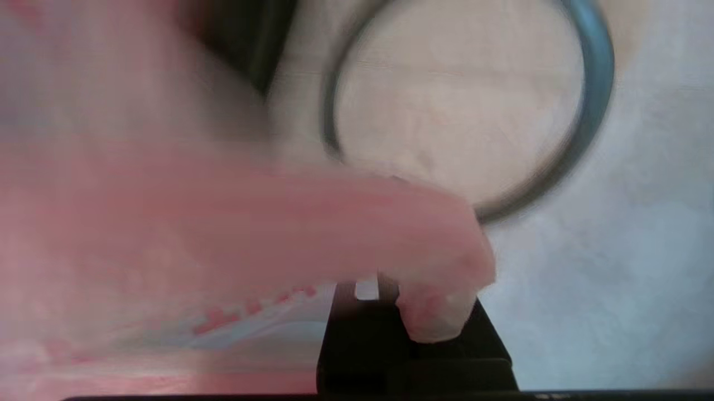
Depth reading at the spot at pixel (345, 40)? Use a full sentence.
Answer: The camera is separated from the spot at pixel (345, 40) by 28.4 cm.
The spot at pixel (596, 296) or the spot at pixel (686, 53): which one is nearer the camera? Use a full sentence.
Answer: For the spot at pixel (596, 296) versus the spot at pixel (686, 53), closer to the camera is the spot at pixel (686, 53).
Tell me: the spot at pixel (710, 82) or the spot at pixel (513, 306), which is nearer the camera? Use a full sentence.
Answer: When the spot at pixel (710, 82) and the spot at pixel (513, 306) are compared by distance to the camera, the closer is the spot at pixel (710, 82).
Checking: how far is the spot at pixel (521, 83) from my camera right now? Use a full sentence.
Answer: From the lens, the spot at pixel (521, 83) is about 31.0 cm away.
